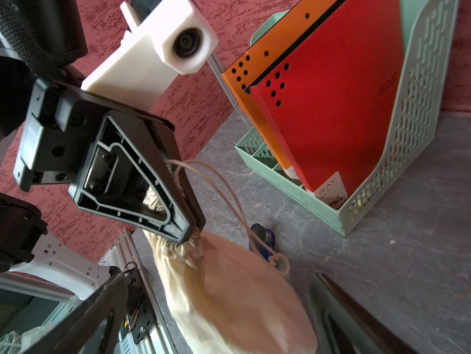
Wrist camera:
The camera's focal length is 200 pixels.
1. What is the projected distance from the fingertips to the drawstring along the approach direction? Use millimeters. No need to be exact.
approx. 59 mm
2. Which way, up or down in the wrist camera picture, should the jaws move so they point straight at the drawstring?
up
3. how much left or right till im lined up with the drawstring
Use millimeters. No need to be exact.
left: 22 mm
